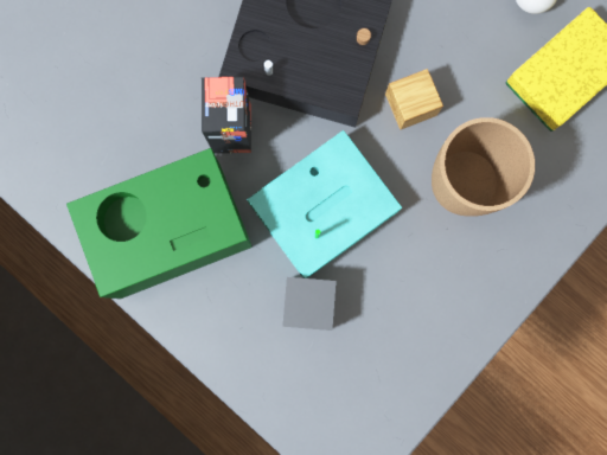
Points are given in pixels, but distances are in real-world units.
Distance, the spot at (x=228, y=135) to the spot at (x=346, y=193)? 5 inches
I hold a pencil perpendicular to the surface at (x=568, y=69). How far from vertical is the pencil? 0°
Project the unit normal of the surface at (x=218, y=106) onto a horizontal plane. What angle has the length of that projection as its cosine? 90°
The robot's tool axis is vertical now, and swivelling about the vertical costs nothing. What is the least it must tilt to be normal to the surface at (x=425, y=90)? 0°
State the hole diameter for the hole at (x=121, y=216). 2 inches
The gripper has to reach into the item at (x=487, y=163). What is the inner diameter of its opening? 3 inches
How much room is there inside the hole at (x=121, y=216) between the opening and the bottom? 1 inch
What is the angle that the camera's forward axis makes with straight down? 6°
